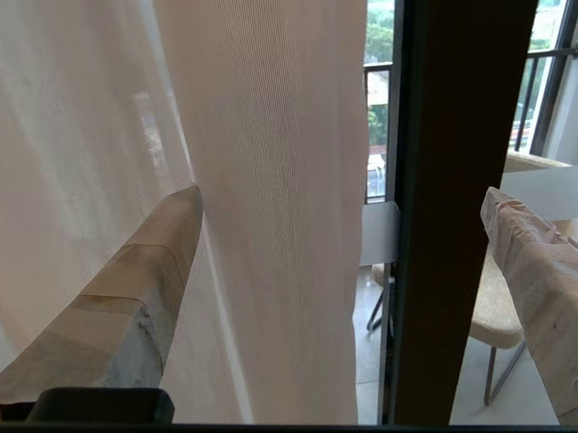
in the picture how much farther away point 441,416 is than point 398,217
In inches, please. Answer in JSON.
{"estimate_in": 4.9}
Find the real distance, not the image one, between point 564,201 and point 577,201. In inches, please. Answer in JSON.
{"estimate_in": 0.6}
does the camera sit more than 8 inches from point 564,201
Answer in JSON.
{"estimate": true}
Checking: how far is point 577,201 from my camera right now? In inches, please. Answer in JSON.
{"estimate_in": 16.8}
